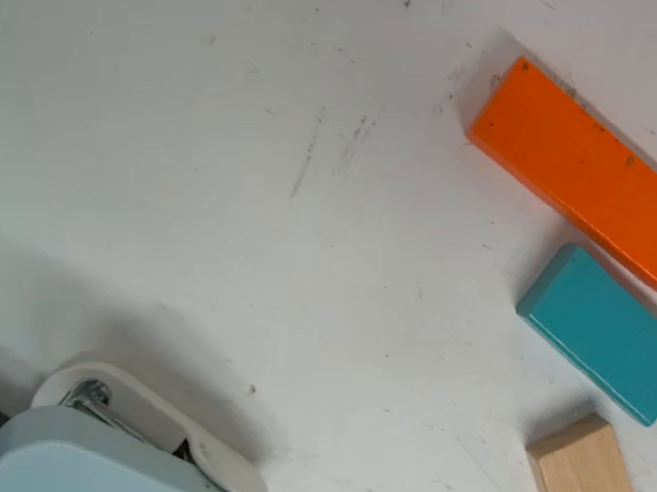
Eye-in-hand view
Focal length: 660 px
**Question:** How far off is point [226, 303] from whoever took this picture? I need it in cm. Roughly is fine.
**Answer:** 22 cm

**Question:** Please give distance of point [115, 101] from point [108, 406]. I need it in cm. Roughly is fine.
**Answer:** 8 cm

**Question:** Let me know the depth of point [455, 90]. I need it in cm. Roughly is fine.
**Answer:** 22 cm

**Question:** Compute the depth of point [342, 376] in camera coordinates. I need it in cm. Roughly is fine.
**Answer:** 22 cm

